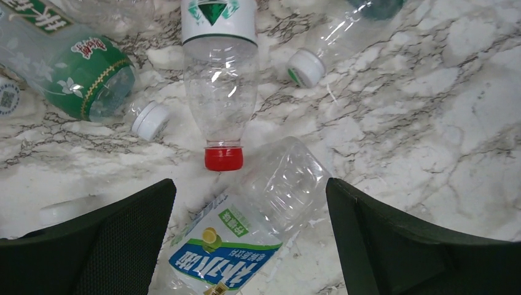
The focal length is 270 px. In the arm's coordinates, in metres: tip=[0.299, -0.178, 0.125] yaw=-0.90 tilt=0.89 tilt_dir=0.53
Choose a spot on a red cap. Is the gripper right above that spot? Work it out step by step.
Red cap: pixel (223, 158)
Going straight down, the gripper lands at: (238, 173)
Offset right in the picture ~ -0.012 m
Offset up in the picture ~ 0.012 m
Picture right, in the arm's axes = (cos(yaw), sin(yaw)) = (cos(-0.90), sin(-0.90)) = (0.622, -0.783)
Picture up, in the arm's axes = (-sin(yaw), cos(yaw)) = (0.783, 0.622)
Move = offset right * picture right + offset up * picture up = -0.012 * (0.622, -0.783) + 0.012 * (0.783, 0.622) = (0.002, 0.017) m
New position = tip + move = (0.299, -0.178) + (0.002, 0.017) = (0.301, -0.161) m
Length of the move = sqrt(0.002**2 + 0.017**2) = 0.017 m
Lined up (within 0.02 m)? 0.017 < 0.02, so yes
